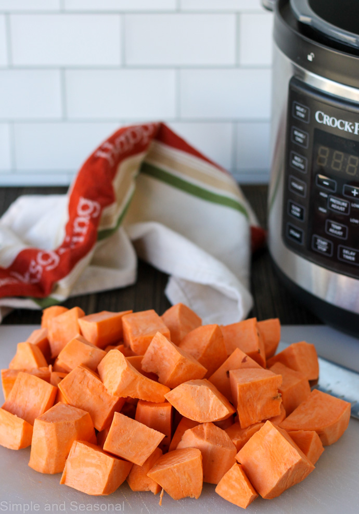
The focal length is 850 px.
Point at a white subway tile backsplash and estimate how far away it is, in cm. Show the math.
Pixel: (65, 40)
Edges: (11, 39), (119, 40)
Span in the image = sqrt((119 - 11)^2 + (40 - 39)^2) = 108 px
Actual span: about 15.0 cm
Distance = focal length * actual span / span in the image = 850 * 15.0 / 108 = 118.1 cm
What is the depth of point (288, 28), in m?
0.854
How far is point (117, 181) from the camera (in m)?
1.072
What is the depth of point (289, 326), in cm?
96.4
